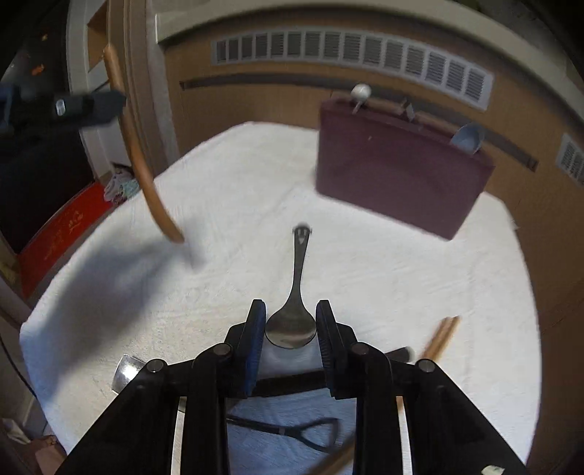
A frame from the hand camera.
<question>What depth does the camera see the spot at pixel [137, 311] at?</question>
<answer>14.8 cm</answer>
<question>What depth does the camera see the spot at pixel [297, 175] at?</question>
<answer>28.1 cm</answer>
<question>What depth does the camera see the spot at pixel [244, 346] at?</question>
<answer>8.1 cm</answer>
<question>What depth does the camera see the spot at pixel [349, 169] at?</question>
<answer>21.3 cm</answer>
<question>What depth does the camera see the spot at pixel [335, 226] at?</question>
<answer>21.8 cm</answer>
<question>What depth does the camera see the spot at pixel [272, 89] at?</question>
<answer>39.1 cm</answer>
